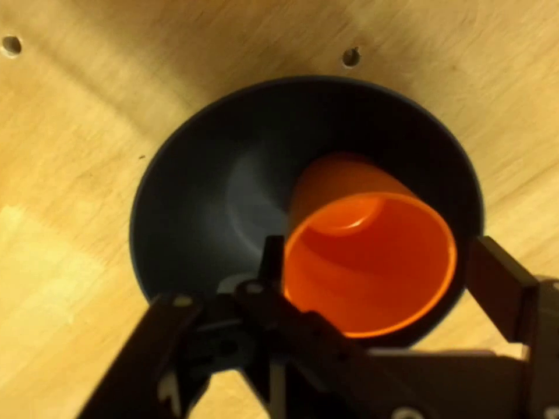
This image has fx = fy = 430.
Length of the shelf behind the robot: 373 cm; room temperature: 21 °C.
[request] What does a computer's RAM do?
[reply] Temporarily holds data in use
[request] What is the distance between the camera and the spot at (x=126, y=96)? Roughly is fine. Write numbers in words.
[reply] Nine inches.
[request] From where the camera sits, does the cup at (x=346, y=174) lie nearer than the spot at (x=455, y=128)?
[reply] Yes.
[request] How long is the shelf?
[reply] 373 cm
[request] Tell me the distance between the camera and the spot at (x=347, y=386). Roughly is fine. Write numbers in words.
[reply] Three inches.
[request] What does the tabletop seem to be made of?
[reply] It seems to be made of light-colored wood.
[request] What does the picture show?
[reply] An orange cup lies tilted inside a black bowl, with a dark gripper at the edge of the view.
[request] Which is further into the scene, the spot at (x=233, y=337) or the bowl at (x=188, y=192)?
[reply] The bowl at (x=188, y=192).
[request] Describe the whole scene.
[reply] A dark round bowl sits on a pale wooden surface with a couple of small holes in it. An orange cup rests on its side in the bowl, its open end facing the camera. Black gripper parts reach in from the bottom and right of the view.
